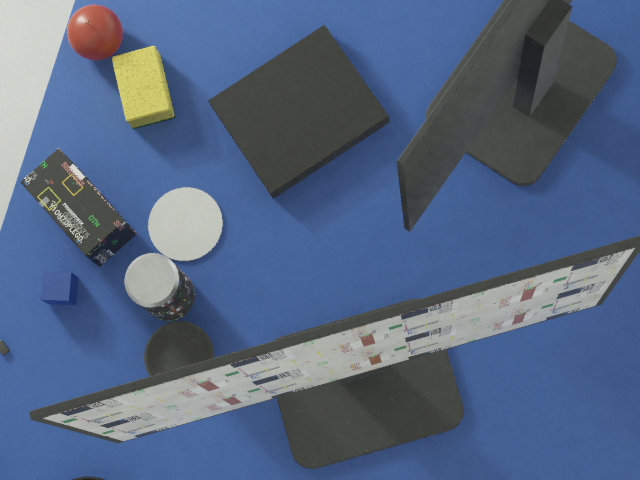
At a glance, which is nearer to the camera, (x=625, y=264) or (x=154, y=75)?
(x=625, y=264)

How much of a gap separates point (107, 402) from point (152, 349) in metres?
0.479

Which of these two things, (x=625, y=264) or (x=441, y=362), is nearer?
(x=625, y=264)

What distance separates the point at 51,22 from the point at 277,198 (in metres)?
1.065

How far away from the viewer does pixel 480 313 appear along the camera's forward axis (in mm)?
1409

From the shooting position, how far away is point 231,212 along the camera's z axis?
1819 millimetres

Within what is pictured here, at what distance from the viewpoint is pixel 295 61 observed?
1823 millimetres

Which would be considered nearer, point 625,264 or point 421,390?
point 625,264

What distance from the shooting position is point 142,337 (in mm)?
1796

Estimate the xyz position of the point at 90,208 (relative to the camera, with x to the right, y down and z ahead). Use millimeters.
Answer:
(-286, -39, 1756)

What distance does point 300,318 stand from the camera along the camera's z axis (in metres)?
1.784

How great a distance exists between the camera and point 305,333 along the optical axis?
1275 millimetres

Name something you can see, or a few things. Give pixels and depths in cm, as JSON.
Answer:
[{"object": "coaster", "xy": [185, 224], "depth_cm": 181.7}, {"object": "monitor", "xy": [521, 114], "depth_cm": 180.3}]

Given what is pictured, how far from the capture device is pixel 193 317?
1.796 metres

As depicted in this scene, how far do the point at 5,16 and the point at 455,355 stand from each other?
1.360 m

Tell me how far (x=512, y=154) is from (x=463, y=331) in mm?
366

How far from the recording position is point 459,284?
1.776 meters

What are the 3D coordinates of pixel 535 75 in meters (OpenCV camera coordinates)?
(0.251, -0.192, 1.643)
